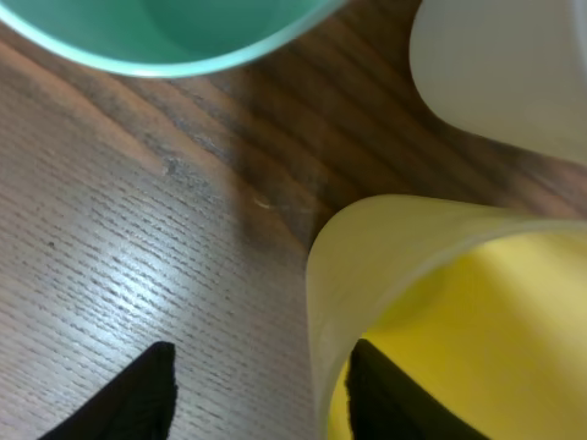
Operator: relative to the camera, is the pale cream cup at 519,73 farther or closer than the yellow plastic cup at 470,330?
[A] closer
[B] farther
Robot: [A]
Operator: Along the horizontal axis, is the gripper to the left of the pale cream cup at 519,73?
[A] Yes
[B] No
Robot: [A]
Operator: Is the yellow plastic cup at 470,330 over to the left of my hand?
[A] Yes
[B] No
Robot: [B]
Operator: Quick one: down or up in the image to get the gripper lined up with the pale cream cup at 519,73?
[A] up
[B] down
Robot: [A]
Operator: To reach the yellow plastic cup at 470,330 in this image, which way should the pale cream cup at 519,73 go vertically?
[A] down
[B] up
Robot: [A]
